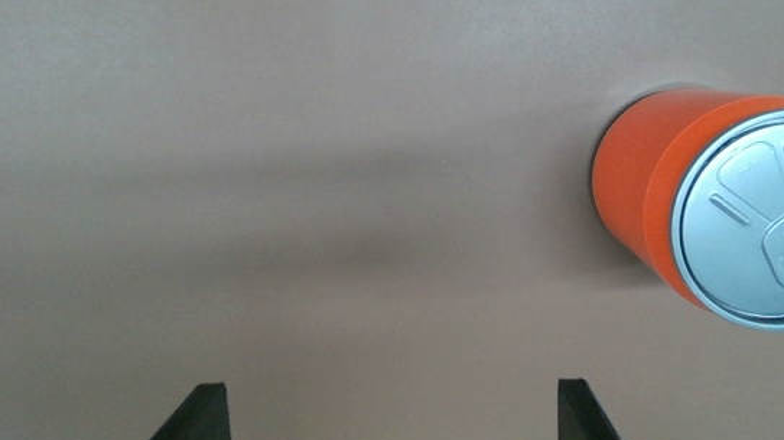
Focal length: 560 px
Query: Along the gripper's pointing direction, would the orange can at 750,198 lie beyond a 0.1m advance?
Result: yes
Query: Which side would I find the orange can at 750,198 on relative to my fingers, left or right?
Result: right
Query: how much up/down does the arm need to go, in the gripper's own frame, to face the orange can at 750,198 straight on
Round it.
Result: up 0.02m
